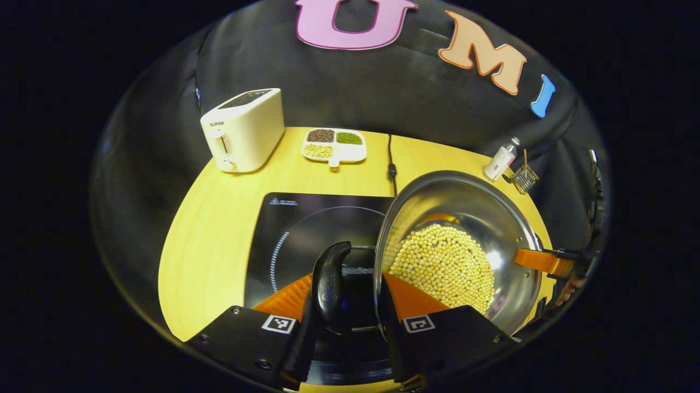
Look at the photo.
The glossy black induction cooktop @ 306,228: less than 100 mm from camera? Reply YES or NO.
NO
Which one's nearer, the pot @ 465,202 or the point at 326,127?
pot @ 465,202
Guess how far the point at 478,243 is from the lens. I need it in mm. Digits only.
203
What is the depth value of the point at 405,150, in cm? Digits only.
45.2
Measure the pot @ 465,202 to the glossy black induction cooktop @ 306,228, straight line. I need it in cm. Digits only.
21.8
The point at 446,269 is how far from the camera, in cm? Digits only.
17.3
